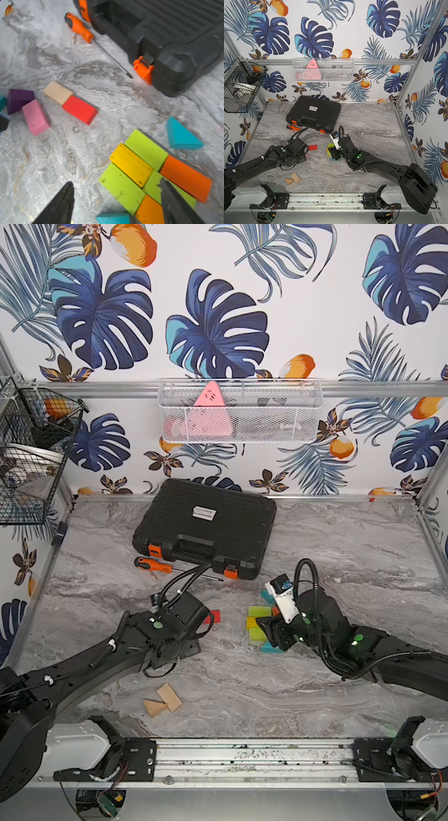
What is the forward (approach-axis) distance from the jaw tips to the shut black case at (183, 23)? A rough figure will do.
about 203 millimeters

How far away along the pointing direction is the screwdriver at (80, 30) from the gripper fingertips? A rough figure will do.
about 325 millimeters

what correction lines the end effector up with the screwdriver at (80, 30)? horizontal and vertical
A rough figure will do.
98 millimeters to the left and 102 millimeters up

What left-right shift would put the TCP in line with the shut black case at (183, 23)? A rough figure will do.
106 millimeters to the right

